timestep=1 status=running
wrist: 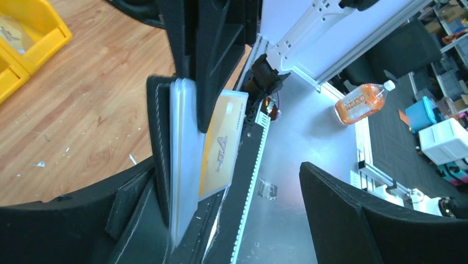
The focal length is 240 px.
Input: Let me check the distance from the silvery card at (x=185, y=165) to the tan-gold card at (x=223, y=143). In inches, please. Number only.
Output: 2.6
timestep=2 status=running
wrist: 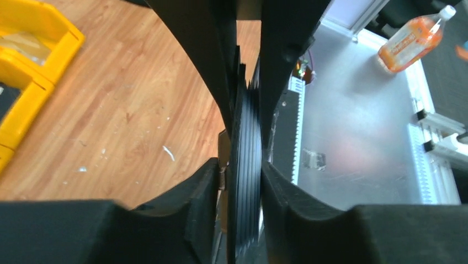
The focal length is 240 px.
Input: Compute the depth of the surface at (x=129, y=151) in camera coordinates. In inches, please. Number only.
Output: 16.2
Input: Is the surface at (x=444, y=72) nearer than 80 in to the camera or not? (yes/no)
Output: No
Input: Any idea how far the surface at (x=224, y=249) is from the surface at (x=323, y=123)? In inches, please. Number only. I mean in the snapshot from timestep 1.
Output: 22.2
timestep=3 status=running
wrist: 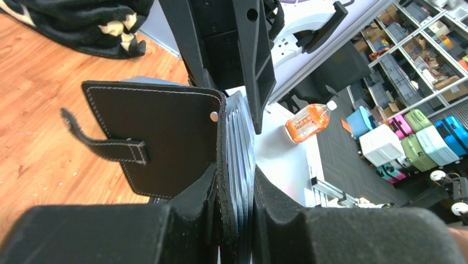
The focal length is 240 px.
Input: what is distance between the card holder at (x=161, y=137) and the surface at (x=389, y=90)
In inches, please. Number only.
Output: 206.6
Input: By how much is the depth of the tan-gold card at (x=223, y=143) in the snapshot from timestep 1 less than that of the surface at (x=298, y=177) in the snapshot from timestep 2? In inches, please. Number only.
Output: 11.5
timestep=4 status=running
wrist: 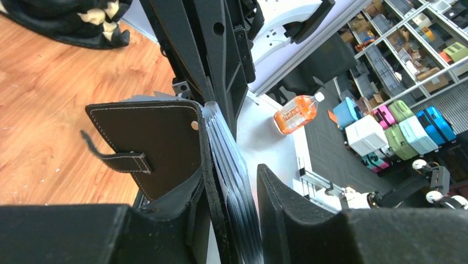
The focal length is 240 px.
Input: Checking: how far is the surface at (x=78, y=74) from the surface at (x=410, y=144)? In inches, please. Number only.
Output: 161.9
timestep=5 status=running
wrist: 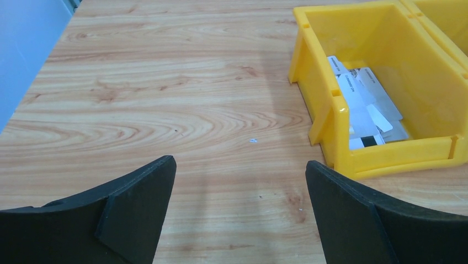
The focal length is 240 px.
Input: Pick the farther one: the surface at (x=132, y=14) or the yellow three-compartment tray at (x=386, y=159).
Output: surface at (x=132, y=14)
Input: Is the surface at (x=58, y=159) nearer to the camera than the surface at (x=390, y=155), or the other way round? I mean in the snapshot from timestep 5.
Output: surface at (x=390, y=155)
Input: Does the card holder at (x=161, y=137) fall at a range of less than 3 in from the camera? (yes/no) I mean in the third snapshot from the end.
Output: No
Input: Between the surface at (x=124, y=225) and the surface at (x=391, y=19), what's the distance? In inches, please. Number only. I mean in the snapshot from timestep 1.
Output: 34.7
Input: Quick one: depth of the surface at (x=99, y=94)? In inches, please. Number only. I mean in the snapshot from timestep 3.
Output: 5.1
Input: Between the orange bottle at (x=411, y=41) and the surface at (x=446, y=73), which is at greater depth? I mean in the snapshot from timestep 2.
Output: surface at (x=446, y=73)
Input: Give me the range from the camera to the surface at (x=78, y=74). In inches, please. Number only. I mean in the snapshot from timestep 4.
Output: 20.2
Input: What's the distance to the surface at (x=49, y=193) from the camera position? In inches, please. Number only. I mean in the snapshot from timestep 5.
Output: 9.0
